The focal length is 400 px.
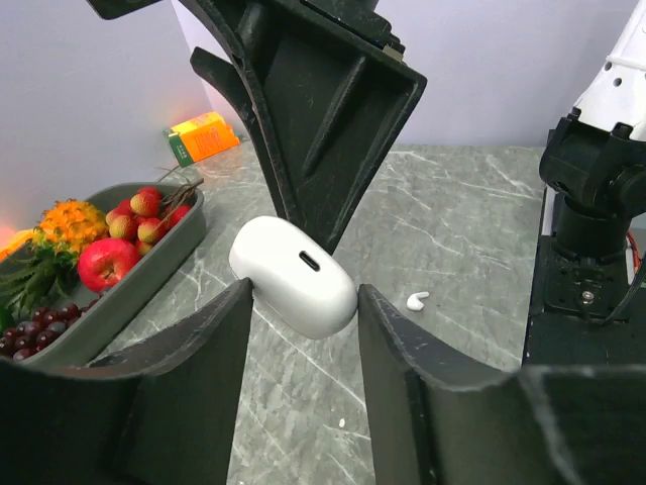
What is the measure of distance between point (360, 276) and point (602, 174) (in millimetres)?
262

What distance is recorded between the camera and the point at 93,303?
48.9 centimetres

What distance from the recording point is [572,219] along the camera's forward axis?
39.6 cm

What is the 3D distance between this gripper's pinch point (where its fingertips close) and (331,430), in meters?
0.243

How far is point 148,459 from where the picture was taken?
0.215 ft

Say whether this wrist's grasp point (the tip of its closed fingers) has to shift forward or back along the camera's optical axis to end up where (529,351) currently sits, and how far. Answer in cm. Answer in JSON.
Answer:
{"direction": "forward", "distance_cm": 21.0}

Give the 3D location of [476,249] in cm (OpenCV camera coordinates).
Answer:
(18.7, 0.5, 47.6)

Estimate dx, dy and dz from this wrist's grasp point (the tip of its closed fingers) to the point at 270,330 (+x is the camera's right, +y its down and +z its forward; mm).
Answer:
(-52, 79, 297)

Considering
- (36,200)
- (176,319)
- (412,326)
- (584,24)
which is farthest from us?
(36,200)

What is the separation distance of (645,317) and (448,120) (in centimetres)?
44.9

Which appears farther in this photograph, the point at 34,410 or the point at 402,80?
the point at 402,80

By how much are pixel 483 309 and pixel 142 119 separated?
738 millimetres

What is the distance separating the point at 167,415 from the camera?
0.220 ft

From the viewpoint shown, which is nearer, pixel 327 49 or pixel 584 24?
pixel 327 49

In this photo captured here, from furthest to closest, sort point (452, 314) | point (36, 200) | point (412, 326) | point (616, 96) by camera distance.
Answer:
point (36, 200) > point (452, 314) > point (616, 96) > point (412, 326)

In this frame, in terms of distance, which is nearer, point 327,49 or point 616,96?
point 327,49

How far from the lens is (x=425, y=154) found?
2.214 feet

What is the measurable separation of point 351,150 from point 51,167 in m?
0.716

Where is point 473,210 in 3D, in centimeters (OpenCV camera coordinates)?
(20.5, -4.6, 53.2)

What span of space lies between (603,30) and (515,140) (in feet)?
0.611

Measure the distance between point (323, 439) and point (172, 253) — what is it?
33.3 cm

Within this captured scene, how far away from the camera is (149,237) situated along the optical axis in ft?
1.835

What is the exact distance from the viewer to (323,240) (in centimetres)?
15.9

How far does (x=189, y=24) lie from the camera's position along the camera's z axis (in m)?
0.811

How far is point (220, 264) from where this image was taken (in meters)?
0.561

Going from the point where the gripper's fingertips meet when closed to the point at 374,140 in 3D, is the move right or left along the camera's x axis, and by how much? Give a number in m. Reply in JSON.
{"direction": "right", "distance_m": 0.026}

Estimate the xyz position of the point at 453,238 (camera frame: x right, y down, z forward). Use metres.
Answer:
(0.167, -0.008, 0.498)
